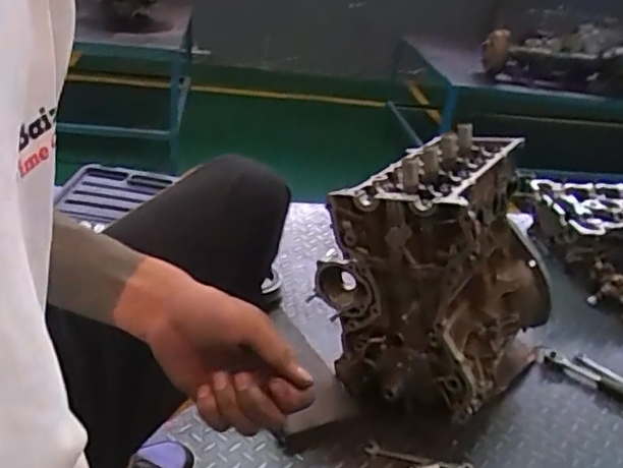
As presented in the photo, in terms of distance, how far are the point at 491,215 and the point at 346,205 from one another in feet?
0.880

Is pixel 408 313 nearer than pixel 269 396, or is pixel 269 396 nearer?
pixel 269 396

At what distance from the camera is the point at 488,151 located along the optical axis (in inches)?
45.40

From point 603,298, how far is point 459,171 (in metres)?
0.585

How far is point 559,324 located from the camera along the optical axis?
1327mm

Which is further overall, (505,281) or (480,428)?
(505,281)

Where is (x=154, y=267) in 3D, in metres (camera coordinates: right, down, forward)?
(-0.120, 0.025, 0.471)

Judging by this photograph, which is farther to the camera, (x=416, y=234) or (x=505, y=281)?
(x=505, y=281)

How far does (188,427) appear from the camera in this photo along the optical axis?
99.4 centimetres

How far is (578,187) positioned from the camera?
165.4 centimetres

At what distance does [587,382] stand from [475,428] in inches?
10.95

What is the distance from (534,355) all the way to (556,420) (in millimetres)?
130

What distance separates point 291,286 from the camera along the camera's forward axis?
146.6cm

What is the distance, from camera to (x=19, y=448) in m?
0.292

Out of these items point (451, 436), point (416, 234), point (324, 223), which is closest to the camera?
point (416, 234)

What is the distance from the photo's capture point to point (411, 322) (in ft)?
3.269

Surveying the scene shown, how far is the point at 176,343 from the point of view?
449mm

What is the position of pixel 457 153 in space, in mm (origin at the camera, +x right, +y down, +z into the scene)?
(260, -144, 1097)

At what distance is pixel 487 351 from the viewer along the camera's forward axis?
1072 millimetres

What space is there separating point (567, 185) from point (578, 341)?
0.566m

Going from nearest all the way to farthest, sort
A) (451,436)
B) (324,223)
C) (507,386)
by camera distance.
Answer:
(451,436)
(507,386)
(324,223)

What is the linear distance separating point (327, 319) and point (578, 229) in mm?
622

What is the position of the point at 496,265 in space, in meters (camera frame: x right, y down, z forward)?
(0.329, 0.055, 1.099)
